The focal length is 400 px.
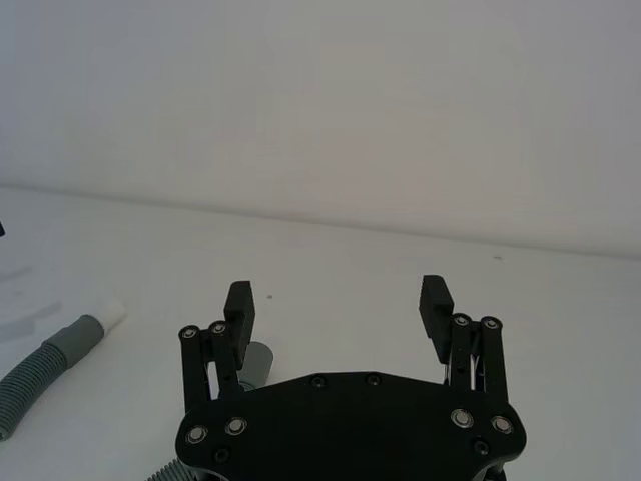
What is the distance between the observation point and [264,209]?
496 millimetres

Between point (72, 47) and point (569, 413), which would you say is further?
point (72, 47)

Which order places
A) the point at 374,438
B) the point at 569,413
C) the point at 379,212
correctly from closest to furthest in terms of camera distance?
the point at 374,438, the point at 569,413, the point at 379,212

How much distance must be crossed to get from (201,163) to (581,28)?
40.4 cm

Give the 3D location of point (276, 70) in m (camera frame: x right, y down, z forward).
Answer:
(-0.046, -0.172, 0.396)

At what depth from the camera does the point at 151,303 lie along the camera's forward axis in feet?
1.224

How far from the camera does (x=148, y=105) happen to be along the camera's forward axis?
0.456 metres

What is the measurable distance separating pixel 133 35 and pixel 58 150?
212 millimetres

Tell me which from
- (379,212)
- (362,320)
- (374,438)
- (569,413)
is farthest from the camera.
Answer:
(379,212)

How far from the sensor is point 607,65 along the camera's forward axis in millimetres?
331

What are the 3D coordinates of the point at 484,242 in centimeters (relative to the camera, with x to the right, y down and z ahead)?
(18.4, 0.2, 44.6)

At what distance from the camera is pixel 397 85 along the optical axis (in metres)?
0.375

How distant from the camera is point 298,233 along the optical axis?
47.2 centimetres

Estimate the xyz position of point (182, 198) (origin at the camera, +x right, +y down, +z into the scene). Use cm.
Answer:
(-18.4, -5.5, 51.9)

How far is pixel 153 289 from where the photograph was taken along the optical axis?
38.9 cm

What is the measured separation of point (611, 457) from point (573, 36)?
0.316m

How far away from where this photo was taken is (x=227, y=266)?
1.379 ft

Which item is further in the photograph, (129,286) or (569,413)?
(129,286)

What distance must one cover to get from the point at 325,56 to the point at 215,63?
118mm

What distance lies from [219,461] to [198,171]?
17.25 inches

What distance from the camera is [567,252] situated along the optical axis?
42.7 centimetres

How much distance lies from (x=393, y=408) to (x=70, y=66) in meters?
0.525

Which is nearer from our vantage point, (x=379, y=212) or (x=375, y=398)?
(x=375, y=398)
